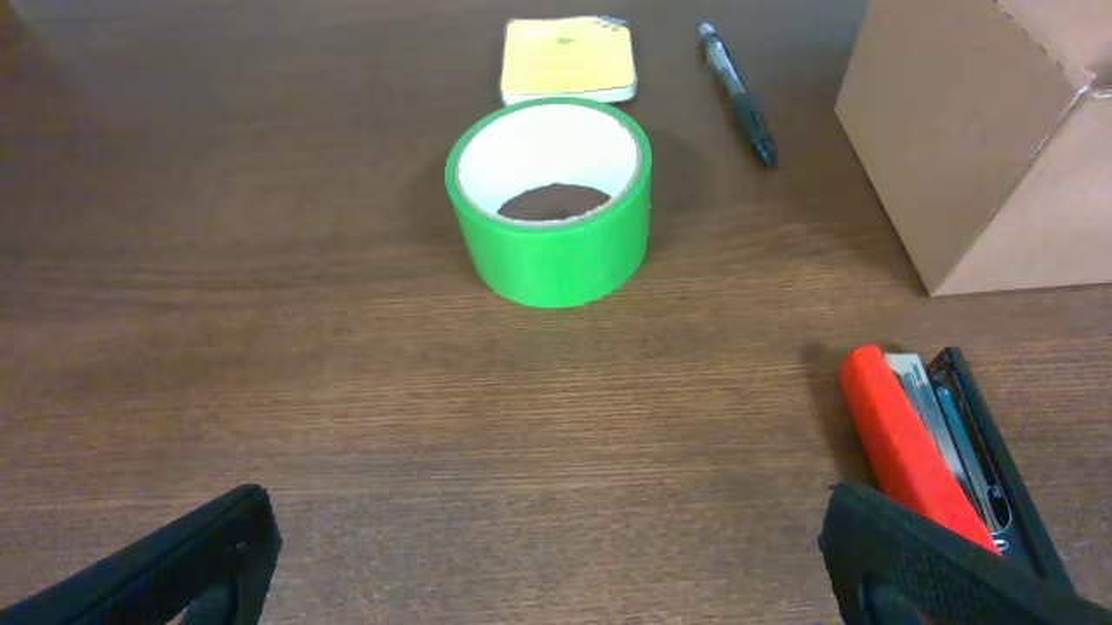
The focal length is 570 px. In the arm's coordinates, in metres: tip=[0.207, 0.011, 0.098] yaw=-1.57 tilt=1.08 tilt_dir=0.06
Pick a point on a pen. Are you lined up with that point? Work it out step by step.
Pen: pixel (747, 113)
Going straight down, the gripper lands at: (590, 612)
Gap right in the image ~ 0.095 m
Gap up in the image ~ 0.245 m
Image right, in the arm's axes = (cos(yaw), sin(yaw)) = (cos(-1.57), sin(-1.57)) = (0.001, -1.000)
Image up, in the arm's axes = (-sin(yaw), cos(yaw)) = (1.000, 0.001)
Move = gap right * image right + gap up * image up = 0.095 * (0.001, -1.000) + 0.245 * (1.000, 0.001) = (0.245, -0.095) m
Target = tip + move = (0.207, 0.011) + (0.245, -0.095) = (0.452, -0.084) m
Distance to move = sqrt(0.245**2 + (-0.095)**2) = 0.263 m
Lined up (within 0.02 m)? 0.263 >= 0.02, so no
